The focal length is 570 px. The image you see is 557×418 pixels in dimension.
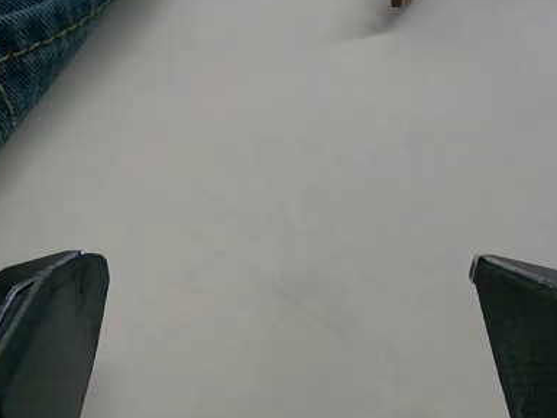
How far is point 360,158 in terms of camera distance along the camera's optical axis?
0.163 meters

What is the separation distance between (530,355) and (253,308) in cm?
6.6

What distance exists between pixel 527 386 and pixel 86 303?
6.9 centimetres

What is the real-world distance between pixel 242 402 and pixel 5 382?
6.8 centimetres

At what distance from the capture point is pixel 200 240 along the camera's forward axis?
143 millimetres

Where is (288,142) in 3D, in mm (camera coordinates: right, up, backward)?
(3, 19, -166)

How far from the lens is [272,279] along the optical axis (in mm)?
138

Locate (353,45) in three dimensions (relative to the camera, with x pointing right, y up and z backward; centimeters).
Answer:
(2.5, 5.5, -19.5)

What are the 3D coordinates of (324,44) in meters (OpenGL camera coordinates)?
(0.015, 0.055, -0.195)

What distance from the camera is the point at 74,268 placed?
0.272ft

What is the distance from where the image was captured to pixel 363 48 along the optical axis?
19.4cm

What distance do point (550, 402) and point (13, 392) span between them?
0.225 ft

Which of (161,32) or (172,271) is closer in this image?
(172,271)

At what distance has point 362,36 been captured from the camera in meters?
0.198

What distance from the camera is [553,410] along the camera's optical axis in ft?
0.251

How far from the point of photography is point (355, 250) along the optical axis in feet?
0.473

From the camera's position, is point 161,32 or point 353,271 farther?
point 161,32

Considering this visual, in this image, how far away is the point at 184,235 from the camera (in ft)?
0.473

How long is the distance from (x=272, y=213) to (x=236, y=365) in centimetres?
4.3
